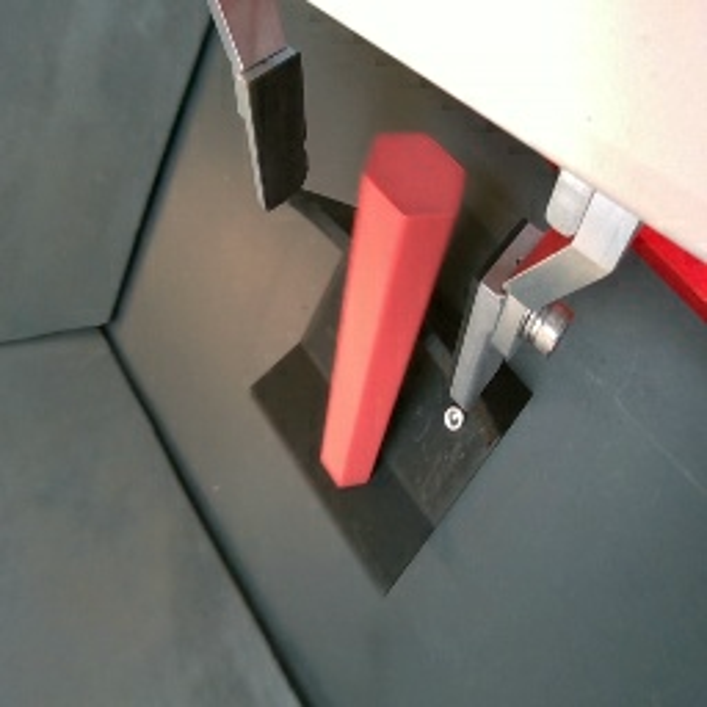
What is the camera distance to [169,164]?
1.127 ft

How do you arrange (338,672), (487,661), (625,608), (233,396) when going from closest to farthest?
(625,608) → (487,661) → (338,672) → (233,396)

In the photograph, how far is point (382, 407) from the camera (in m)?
0.194

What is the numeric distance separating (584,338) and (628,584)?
89mm

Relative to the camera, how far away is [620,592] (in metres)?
0.202

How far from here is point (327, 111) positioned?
0.874 ft

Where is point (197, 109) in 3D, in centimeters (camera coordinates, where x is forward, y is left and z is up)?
(32.3, 11.2, 13.9)

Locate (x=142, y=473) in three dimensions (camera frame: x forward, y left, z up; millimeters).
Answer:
(355, 168, -75)

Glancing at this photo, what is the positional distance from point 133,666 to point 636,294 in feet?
1.170

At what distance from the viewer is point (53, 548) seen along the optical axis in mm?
332

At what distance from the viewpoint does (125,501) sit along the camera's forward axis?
346 millimetres

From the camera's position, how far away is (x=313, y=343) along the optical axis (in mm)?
275

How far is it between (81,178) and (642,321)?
385 millimetres

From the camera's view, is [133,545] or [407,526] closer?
[407,526]

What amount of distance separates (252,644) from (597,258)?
0.305 metres

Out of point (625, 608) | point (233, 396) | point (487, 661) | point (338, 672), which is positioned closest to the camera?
point (625, 608)

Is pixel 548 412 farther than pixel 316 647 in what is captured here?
No

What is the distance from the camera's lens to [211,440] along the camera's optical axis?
1.120 ft

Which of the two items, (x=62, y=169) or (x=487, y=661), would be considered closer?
(x=487, y=661)

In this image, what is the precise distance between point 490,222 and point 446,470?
0.334 feet

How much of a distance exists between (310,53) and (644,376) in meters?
0.230

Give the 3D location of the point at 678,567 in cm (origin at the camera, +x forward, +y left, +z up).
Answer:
(19.0, -14.8, -7.1)

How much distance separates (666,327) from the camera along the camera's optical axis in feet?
0.610
